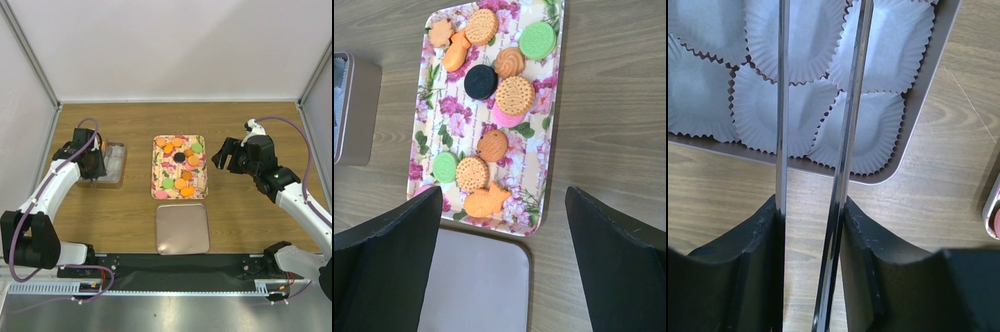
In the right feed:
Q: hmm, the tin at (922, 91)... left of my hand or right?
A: right
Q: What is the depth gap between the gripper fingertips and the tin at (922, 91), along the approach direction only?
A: 74 mm
